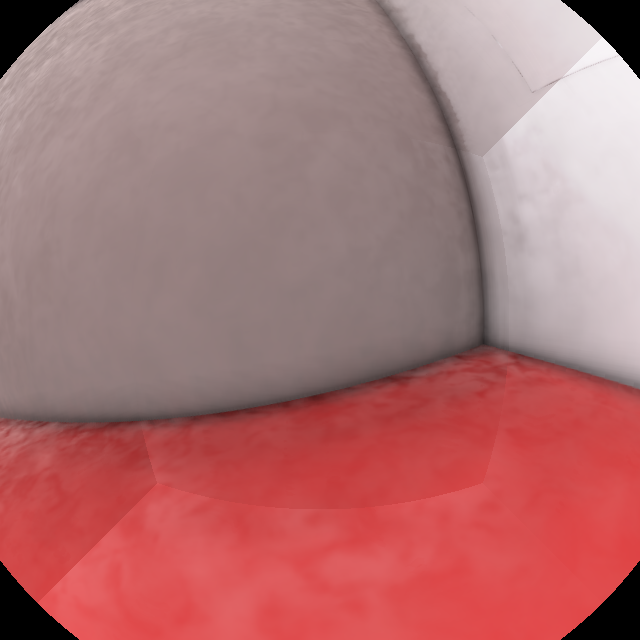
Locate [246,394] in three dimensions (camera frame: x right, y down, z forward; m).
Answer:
(-0.071, 0.072, 0.219)

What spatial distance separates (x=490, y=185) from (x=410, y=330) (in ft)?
0.707

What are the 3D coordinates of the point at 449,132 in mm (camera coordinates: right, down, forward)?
(188, -272, 239)

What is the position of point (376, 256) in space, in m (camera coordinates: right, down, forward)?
(0.057, -0.064, 0.233)

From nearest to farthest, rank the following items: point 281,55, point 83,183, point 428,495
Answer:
1. point 428,495
2. point 83,183
3. point 281,55

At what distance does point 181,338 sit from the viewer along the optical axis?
19.8 cm

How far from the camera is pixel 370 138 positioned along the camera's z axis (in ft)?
0.707

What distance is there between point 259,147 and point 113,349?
9.86 inches

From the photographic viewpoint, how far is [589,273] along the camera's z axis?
12.1 cm

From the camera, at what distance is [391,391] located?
21.7 centimetres

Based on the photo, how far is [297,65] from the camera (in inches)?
7.12

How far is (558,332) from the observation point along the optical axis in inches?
6.59

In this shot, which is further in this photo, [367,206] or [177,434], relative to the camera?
[367,206]

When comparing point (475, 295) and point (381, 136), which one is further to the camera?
point (475, 295)

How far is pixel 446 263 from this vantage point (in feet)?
0.837

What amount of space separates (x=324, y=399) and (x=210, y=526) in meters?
0.156

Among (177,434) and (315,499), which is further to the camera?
(177,434)

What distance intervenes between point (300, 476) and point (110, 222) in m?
0.280

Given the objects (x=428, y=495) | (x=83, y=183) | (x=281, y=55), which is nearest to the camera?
(x=428, y=495)

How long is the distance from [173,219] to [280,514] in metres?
0.242

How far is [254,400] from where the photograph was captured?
221 millimetres

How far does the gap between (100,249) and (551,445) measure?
0.403 metres

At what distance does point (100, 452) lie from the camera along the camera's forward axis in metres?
0.128
